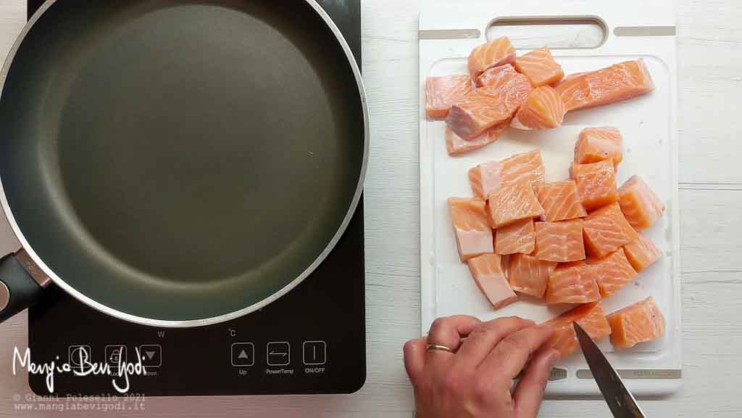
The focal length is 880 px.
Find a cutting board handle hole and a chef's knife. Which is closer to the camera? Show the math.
Cutting board handle hole: at (550, 31), depth ~ 74.6 cm
Chef's knife: at (608, 379), depth ~ 65.9 cm
Depths: 65.9 < 74.6
Closer: chef's knife
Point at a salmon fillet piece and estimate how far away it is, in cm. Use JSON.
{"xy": [606, 85], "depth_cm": 71.9}
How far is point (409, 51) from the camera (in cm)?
74.8
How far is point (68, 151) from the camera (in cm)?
70.5
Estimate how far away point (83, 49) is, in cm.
71.4
